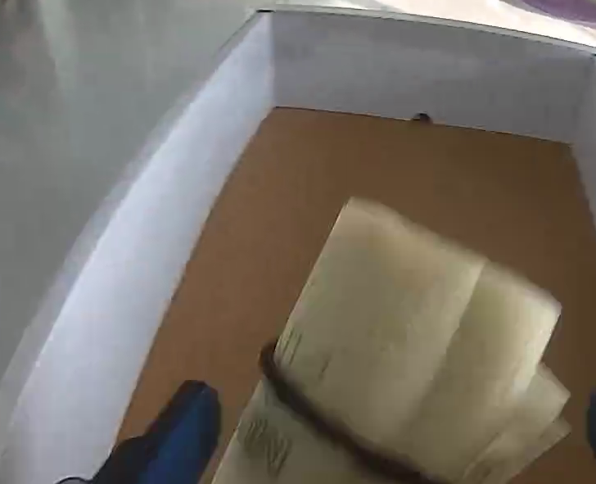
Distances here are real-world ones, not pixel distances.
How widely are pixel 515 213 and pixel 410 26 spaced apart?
0.169m

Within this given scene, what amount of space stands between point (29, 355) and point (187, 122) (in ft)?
0.583

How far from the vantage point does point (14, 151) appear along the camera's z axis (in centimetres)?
158.2

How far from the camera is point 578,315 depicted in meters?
0.279

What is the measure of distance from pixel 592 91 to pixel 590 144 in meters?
0.046

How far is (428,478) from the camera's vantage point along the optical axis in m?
0.102

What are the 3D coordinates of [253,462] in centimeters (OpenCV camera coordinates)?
(-1.4, 5.7, 12.3)

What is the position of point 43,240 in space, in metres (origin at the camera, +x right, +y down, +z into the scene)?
(-0.713, -0.007, 1.281)

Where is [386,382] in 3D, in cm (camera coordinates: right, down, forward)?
(1.9, 3.2, 11.1)

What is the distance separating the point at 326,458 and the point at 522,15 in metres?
2.376

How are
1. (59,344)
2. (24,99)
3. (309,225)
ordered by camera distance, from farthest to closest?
1. (24,99)
2. (309,225)
3. (59,344)

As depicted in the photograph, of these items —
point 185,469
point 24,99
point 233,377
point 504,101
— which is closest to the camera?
point 185,469

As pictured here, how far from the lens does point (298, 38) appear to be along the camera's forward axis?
0.407 metres

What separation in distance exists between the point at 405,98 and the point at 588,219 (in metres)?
0.182

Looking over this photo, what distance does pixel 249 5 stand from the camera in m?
2.171

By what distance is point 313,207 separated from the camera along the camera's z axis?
0.358 m

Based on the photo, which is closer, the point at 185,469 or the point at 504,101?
the point at 185,469

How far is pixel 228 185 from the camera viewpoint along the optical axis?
0.381 metres

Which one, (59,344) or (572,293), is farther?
(572,293)

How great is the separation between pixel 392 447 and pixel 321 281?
0.045 meters

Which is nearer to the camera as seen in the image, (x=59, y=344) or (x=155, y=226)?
(x=59, y=344)

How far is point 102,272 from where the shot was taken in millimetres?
249

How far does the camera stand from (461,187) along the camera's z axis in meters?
0.366
